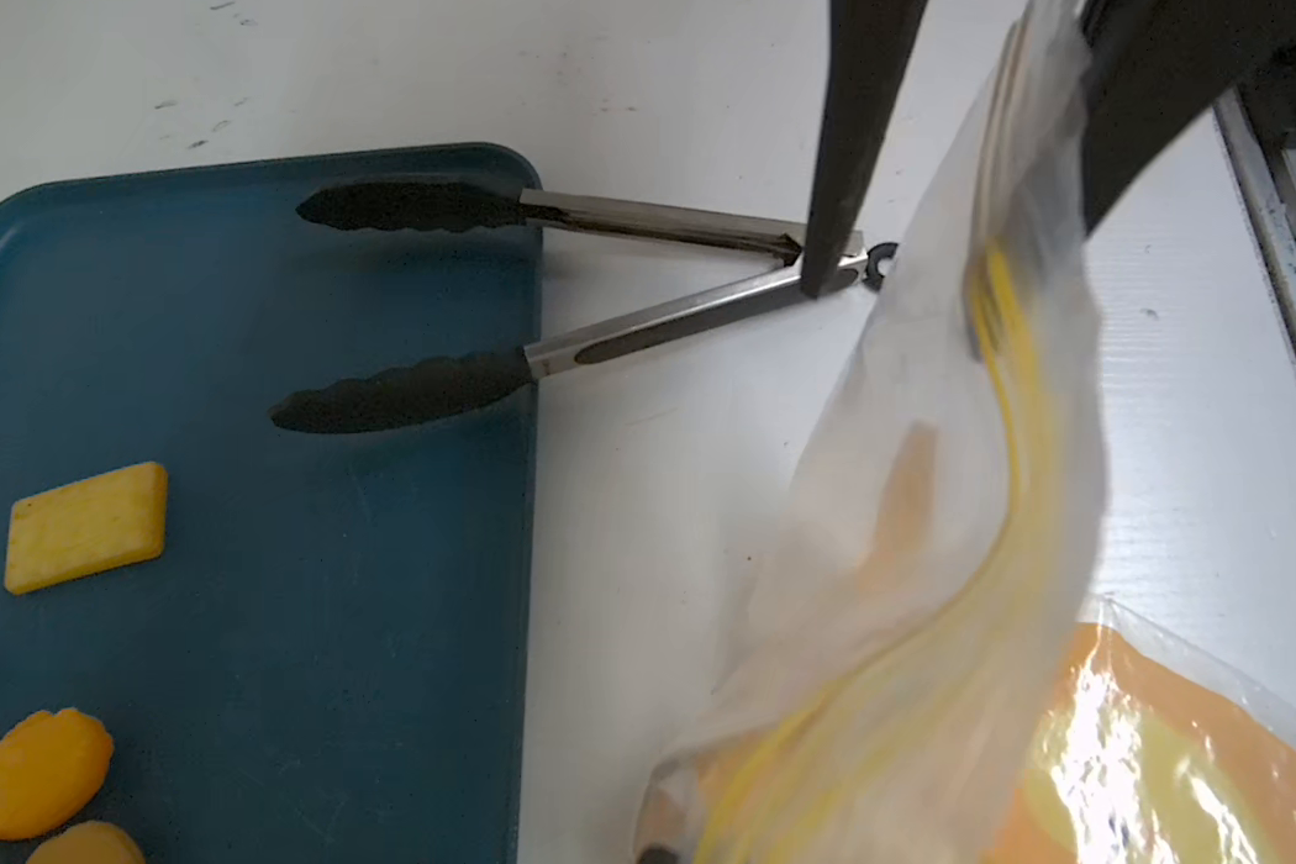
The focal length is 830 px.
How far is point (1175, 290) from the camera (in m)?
0.330
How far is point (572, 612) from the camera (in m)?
0.289
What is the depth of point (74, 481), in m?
0.309
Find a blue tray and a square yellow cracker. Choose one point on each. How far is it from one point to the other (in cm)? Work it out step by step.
Blue tray: at (299, 667), depth ≈ 28.3 cm
Square yellow cracker: at (85, 528), depth ≈ 30.1 cm
Offset across the image ≈ 9.6 cm
Depth offset = 30.1 - 28.3 = 1.8 cm
Straight-line distance = √(offset across the image² + depth offset²) = √(9.6² + 1.8²) = 9.8 cm
